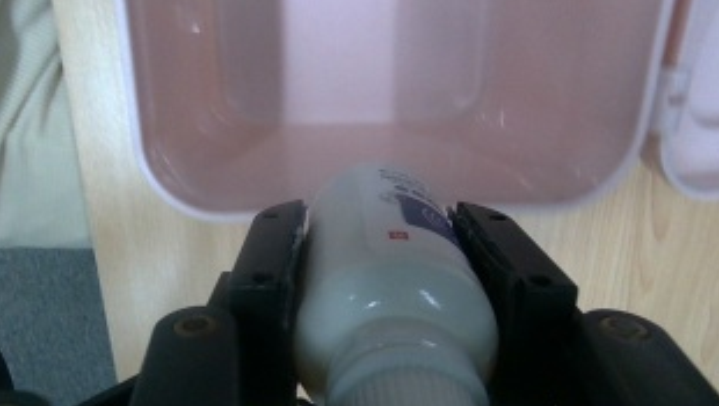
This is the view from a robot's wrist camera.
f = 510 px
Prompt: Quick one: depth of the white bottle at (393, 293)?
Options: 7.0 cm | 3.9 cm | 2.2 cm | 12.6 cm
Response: 7.0 cm

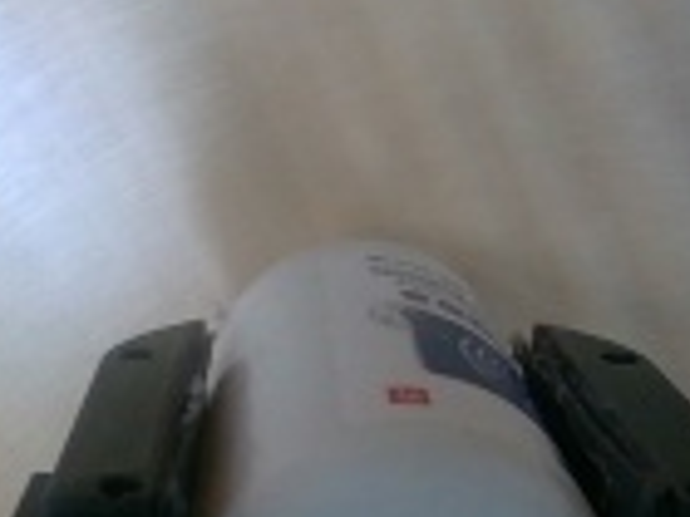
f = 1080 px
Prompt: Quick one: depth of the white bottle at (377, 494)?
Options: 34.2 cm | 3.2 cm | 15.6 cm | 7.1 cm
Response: 7.1 cm

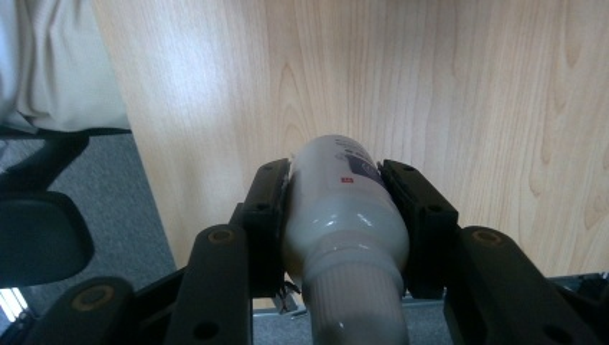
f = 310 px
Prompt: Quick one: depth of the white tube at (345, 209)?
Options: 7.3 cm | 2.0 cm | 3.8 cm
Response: 7.3 cm

